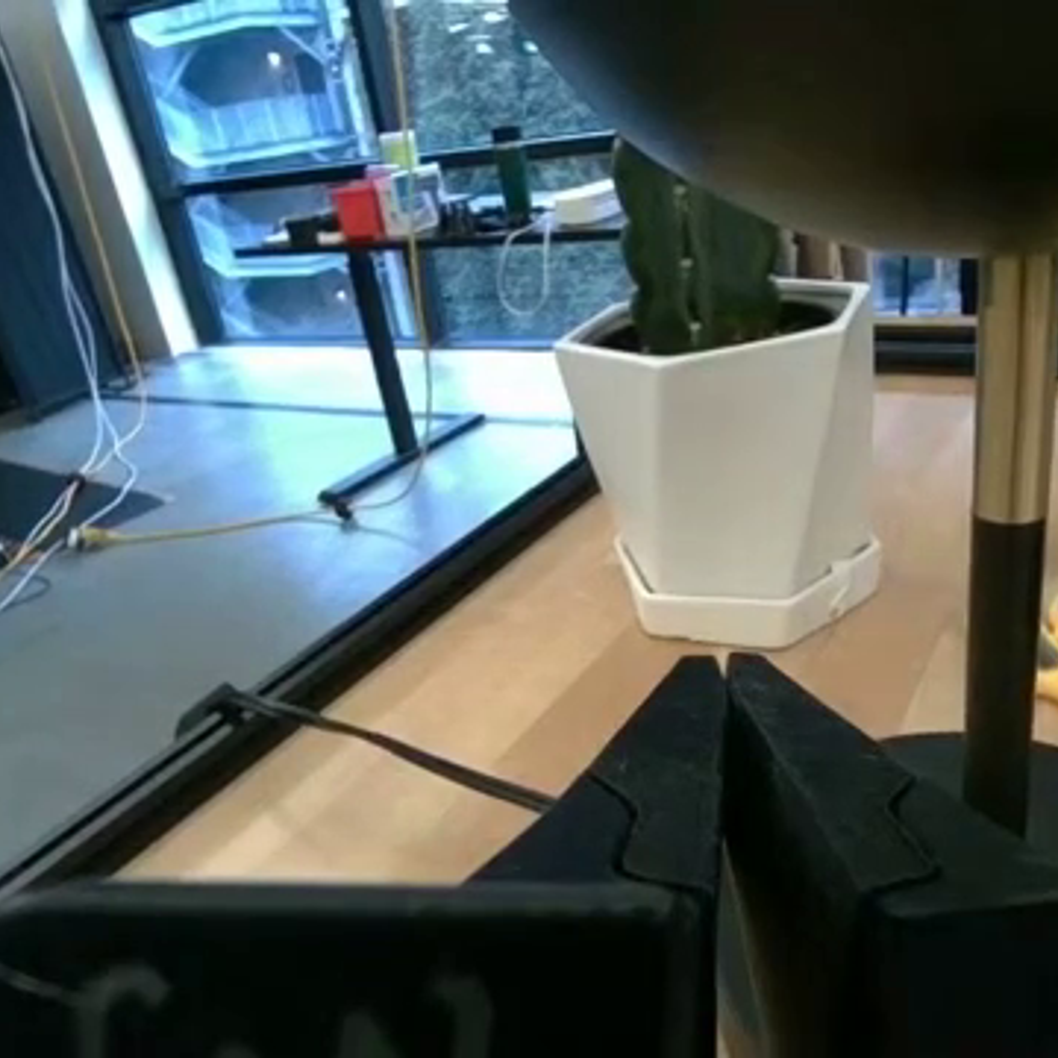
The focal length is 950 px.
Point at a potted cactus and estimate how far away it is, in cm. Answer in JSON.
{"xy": [721, 368], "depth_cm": 37.3}
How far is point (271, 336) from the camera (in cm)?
468.9
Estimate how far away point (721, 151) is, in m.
0.142
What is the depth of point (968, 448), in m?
0.620
